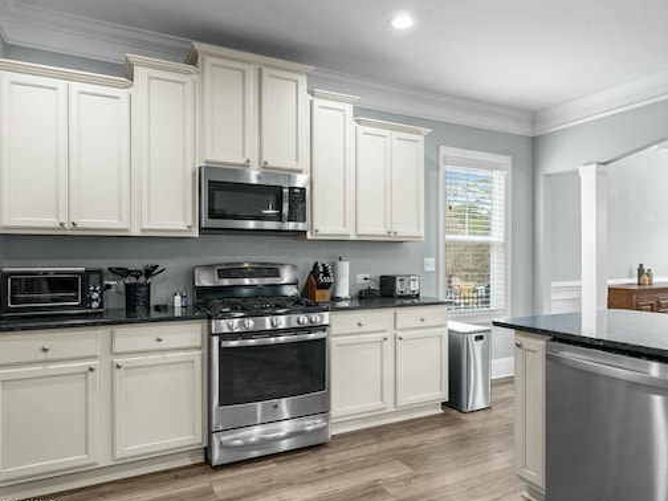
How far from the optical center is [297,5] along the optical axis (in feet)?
9.84

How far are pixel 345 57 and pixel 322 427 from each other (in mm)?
2765

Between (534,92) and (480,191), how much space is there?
1080mm

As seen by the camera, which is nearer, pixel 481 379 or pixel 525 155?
pixel 481 379

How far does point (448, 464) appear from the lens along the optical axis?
2.99 metres

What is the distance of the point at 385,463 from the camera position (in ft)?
9.96

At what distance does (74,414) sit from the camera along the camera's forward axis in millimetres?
2736

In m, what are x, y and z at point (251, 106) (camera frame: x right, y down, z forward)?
(-0.57, -1.01, 3.40)

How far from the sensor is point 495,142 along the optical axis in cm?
500

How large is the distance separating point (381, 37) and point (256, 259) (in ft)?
6.17

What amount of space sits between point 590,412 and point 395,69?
2.99 metres

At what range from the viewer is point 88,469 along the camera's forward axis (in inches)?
110

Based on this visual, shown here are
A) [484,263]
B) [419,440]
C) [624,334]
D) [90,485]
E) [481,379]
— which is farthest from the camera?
[484,263]

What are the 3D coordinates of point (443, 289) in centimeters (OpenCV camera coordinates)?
(107, 38, 465)

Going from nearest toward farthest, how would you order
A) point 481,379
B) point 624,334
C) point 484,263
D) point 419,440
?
1. point 624,334
2. point 419,440
3. point 481,379
4. point 484,263

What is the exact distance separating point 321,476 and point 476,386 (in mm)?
1711

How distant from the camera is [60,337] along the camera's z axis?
8.88 ft

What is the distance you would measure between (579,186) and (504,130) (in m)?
1.23

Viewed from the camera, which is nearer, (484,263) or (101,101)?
(101,101)

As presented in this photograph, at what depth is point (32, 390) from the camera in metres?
2.65

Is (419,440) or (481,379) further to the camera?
(481,379)

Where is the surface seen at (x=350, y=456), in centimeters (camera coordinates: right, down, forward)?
(11, 135, 315)

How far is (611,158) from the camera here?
14.5 feet
